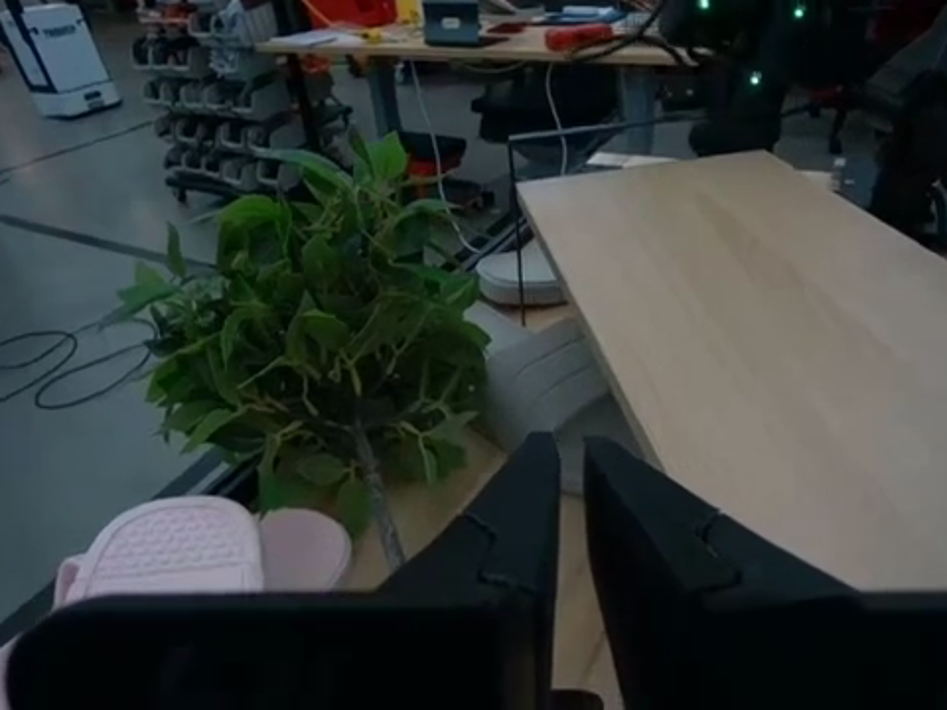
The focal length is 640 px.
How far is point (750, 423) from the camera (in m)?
0.248
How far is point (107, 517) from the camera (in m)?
1.598
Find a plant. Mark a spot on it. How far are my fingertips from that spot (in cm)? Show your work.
Where the fingertips would meet: at (572, 472), depth ≈ 11.0 cm
Plant: at (318, 375), depth ≈ 33.7 cm
Ahead = object depth - fingertip depth = 33.7 - 11.0 = 22.7 cm
Right of the fingertips ≈ -11.3 cm
Down from the fingertips ≈ -1.1 cm
Straight-line distance = √(ahead² + right² + down²) = √(22.7² + (-11.3)² + (-1.1)²) = 25.4 cm
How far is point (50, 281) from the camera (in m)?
2.761
